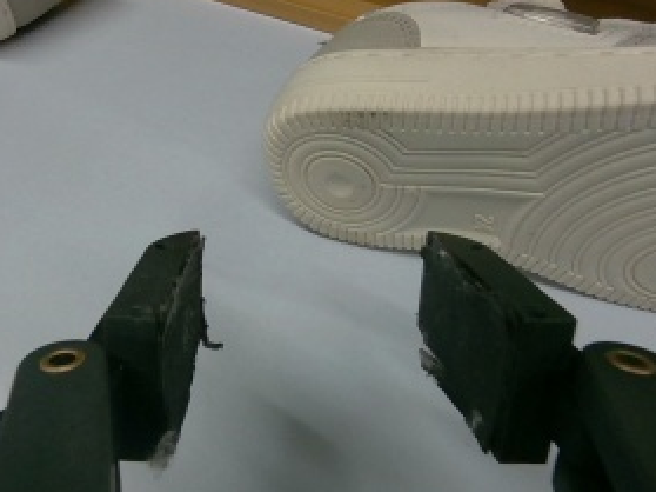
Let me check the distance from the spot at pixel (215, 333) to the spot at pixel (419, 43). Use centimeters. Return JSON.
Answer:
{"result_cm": 9.8}
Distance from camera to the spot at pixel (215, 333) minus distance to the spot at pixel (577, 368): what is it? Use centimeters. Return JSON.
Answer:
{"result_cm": 7.6}
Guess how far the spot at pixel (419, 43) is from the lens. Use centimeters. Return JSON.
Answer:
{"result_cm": 13.7}
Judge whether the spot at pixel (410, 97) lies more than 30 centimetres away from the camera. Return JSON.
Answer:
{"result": false}
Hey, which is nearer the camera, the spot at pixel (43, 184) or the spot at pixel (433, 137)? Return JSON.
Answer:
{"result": "spot at pixel (433, 137)"}
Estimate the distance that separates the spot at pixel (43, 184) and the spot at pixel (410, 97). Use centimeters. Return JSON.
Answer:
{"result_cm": 14.1}
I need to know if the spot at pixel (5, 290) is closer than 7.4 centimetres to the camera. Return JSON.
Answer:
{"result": false}
